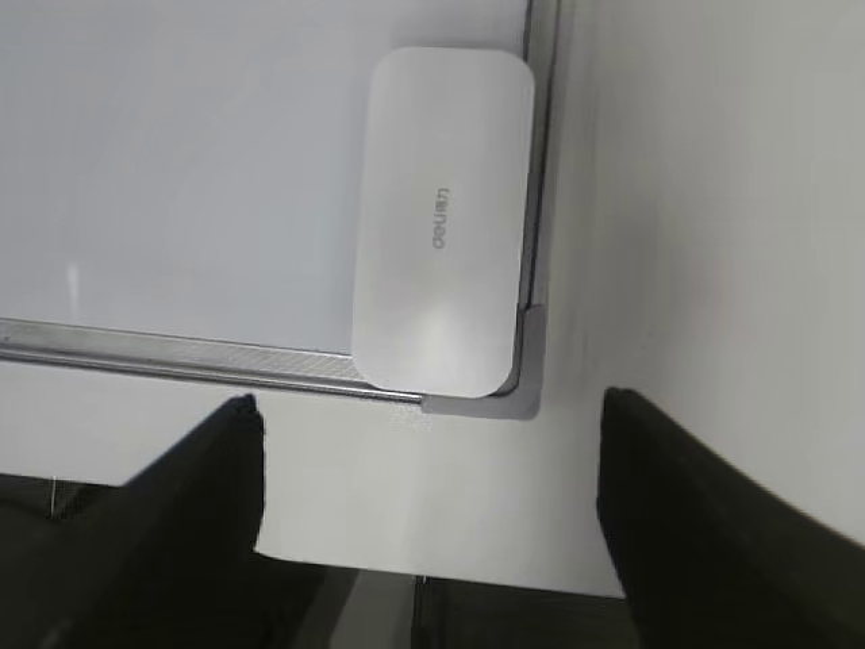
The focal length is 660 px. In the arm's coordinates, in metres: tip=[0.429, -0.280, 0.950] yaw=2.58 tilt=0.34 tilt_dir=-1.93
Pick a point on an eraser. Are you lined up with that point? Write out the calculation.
Eraser: at (441, 223)
Where the gripper would land: (446, 332)
Error right in the picture ≈ -0.002 m
Error up in the picture ≈ 0.043 m
Picture right, in the arm's axes = (cos(yaw), sin(yaw)) = (cos(2.58), sin(2.58)) = (-0.846, 0.533)
Picture up, in the arm's axes = (-sin(yaw), cos(yaw)) = (-0.533, -0.846)
Move = error right × picture right + error up × picture up = -0.002 × (-0.846, 0.533) + 0.043 × (-0.533, -0.846) = (-0.021, -0.037) m
Target = tip + move = (0.429, -0.280) + (-0.021, -0.037) = (0.408, -0.317) m
Distance to move = √((-0.021)² + (-0.037)²) = 0.043 m
Lined up (within 0.02 m)? 0.043 ≥ 0.02, so no
